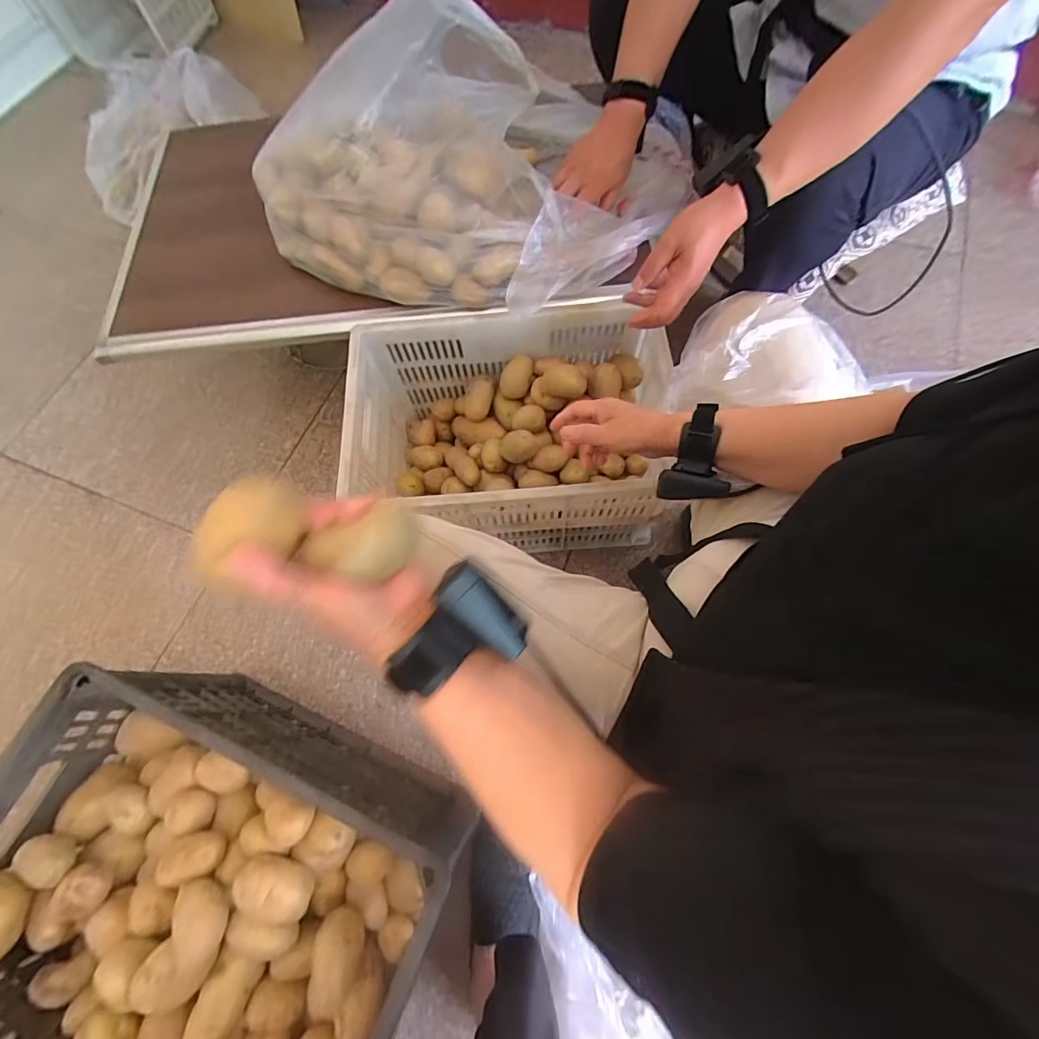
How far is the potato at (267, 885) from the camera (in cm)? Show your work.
Edge pixels: (230, 888), (314, 888)
Actual span ≈ 8.3 cm
Apparent span = 314 - 230 = 84 px
Focal length ≈ 460 px
Distance from the camera = focal length × actual span / apparent span = 460 × 8.3 / 84 = 45.5 cm
